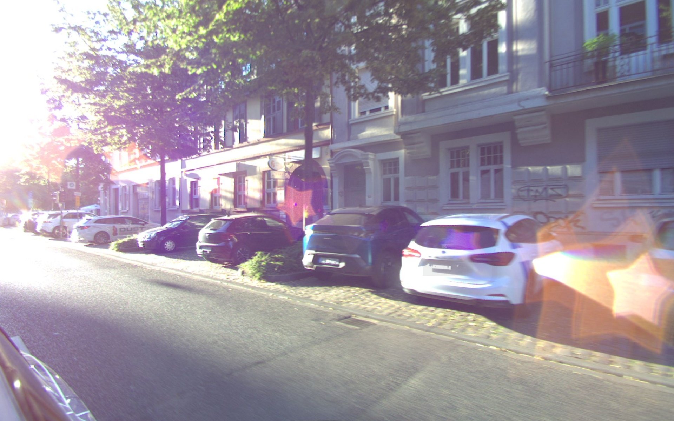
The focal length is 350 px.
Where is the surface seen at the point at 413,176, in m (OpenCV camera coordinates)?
(3.01, -1.17, 12.92)

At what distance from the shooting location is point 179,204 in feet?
83.3

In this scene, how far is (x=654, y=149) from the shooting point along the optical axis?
872 centimetres

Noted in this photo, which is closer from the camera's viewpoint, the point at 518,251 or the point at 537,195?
the point at 518,251

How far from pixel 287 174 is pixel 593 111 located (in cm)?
1237

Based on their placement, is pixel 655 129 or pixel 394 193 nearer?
pixel 655 129

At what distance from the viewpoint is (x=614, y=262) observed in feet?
29.5

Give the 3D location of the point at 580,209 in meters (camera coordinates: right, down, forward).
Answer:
(6.76, 0.00, 9.52)

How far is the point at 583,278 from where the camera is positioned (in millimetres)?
7689

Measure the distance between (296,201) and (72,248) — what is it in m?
11.4

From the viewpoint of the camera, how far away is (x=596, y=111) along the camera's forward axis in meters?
9.35

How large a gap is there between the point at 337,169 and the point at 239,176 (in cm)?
766

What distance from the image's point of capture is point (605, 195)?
938cm

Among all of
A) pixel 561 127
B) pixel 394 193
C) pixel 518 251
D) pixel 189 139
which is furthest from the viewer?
pixel 189 139

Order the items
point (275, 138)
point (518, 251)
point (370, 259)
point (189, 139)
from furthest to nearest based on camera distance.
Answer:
point (275, 138), point (189, 139), point (370, 259), point (518, 251)

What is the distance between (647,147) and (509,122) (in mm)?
3344

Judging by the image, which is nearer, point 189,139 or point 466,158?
point 466,158

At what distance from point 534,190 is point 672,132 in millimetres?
3197

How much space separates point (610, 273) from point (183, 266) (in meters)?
11.2

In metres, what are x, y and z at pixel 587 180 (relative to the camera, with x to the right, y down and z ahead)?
(6.90, -0.76, 9.46)

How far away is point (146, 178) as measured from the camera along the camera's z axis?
2950 cm

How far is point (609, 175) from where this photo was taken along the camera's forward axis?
9400 mm

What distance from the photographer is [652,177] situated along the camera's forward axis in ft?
29.0
